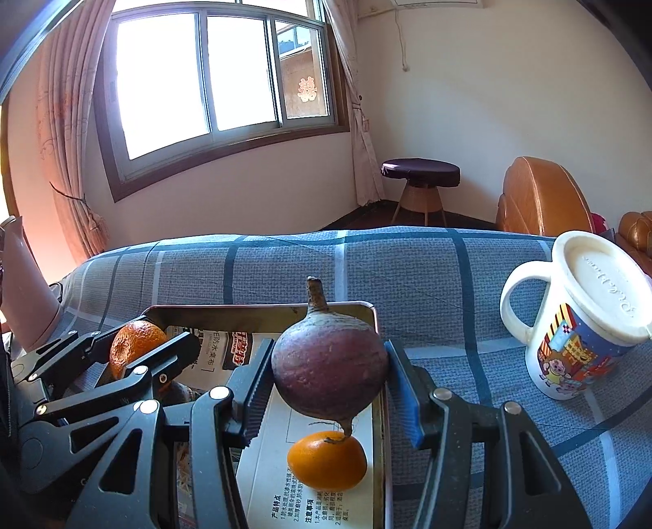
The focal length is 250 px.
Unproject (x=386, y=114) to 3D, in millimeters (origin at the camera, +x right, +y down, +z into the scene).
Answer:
(531, -1517, 1873)

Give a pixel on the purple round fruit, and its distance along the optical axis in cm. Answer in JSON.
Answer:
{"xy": [329, 368], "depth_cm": 8.3}

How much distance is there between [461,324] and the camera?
17.8 centimetres

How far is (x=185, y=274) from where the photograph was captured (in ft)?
0.76

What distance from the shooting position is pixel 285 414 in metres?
0.15

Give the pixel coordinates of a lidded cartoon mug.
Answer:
[578, 318]

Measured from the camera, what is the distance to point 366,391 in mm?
84

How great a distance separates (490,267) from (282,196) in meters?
1.56

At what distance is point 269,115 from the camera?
137.6 centimetres

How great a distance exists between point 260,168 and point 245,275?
1370 mm

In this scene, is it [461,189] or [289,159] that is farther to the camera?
[461,189]

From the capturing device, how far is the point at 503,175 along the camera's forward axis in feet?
5.19

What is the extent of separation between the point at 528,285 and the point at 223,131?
1490mm

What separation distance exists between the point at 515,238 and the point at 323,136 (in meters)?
1.84

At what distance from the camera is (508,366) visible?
5.96 inches

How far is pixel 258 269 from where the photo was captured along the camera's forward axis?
21.7cm

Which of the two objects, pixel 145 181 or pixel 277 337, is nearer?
pixel 277 337

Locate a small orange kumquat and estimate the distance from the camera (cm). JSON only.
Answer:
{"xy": [327, 460], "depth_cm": 9.4}

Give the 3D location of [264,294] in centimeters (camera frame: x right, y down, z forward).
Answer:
(-5.5, 1.2, 21.1)

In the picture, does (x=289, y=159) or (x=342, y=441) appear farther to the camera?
(x=289, y=159)
